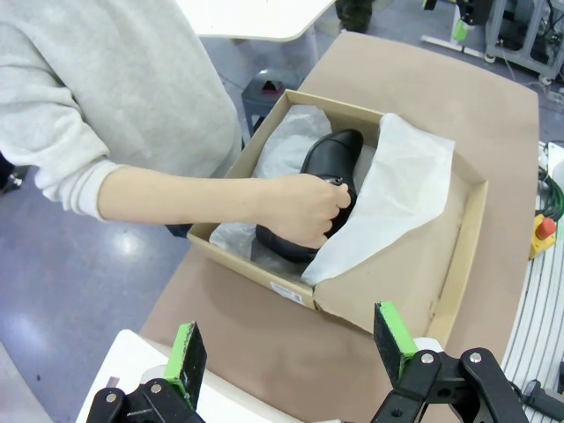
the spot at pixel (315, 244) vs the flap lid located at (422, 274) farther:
flap lid located at (422, 274)
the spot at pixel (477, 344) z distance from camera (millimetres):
428
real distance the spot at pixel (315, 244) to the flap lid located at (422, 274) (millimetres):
209
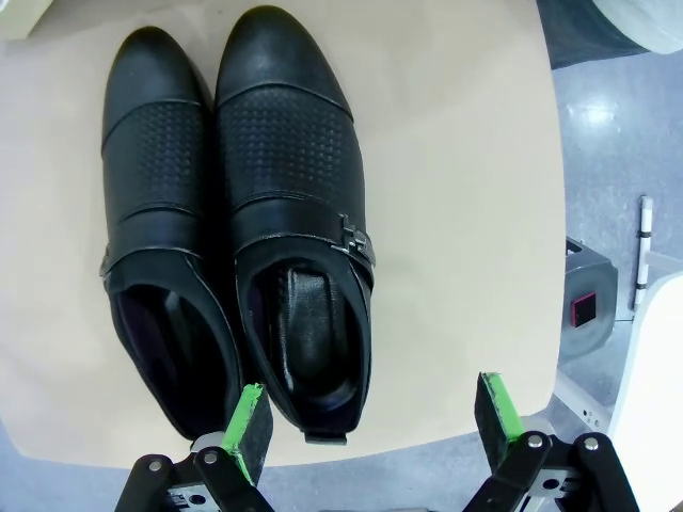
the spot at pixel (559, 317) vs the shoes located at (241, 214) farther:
spot at pixel (559, 317)
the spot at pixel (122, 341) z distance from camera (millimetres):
190
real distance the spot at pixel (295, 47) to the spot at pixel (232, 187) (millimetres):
97
